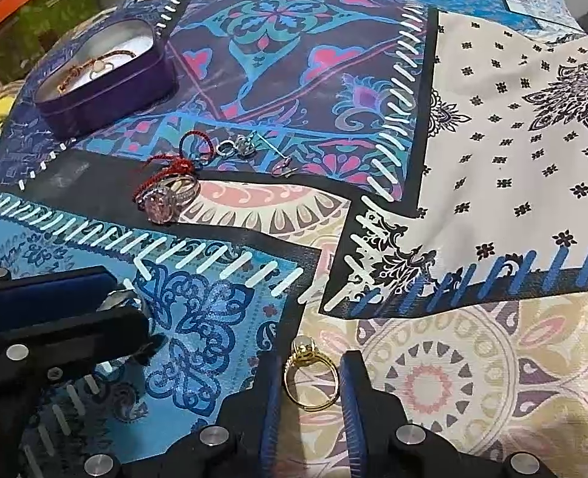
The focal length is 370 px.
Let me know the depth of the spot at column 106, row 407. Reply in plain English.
The range from the camera to the spot at column 106, row 407 is 11.0 centimetres.
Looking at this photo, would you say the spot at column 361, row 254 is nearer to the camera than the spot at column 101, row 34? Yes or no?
yes
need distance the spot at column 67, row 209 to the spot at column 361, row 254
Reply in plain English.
As the crow flies, the spot at column 67, row 209 to the spot at column 361, row 254 is 15.1 centimetres.
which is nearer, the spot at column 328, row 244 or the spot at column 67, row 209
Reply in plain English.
Between the spot at column 328, row 244 and the spot at column 67, row 209, the one more in the foreground is the spot at column 328, row 244.
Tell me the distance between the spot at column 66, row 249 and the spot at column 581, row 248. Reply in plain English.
The straight-line distance between the spot at column 66, row 249 and the spot at column 581, row 248 is 20.5 centimetres.
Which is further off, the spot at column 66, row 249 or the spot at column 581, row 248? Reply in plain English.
Between the spot at column 66, row 249 and the spot at column 581, row 248, the object deeper in the scene is the spot at column 66, row 249.
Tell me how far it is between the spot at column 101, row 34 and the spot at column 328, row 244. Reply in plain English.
The straight-line distance between the spot at column 101, row 34 and the spot at column 328, row 244 is 25.7 centimetres.
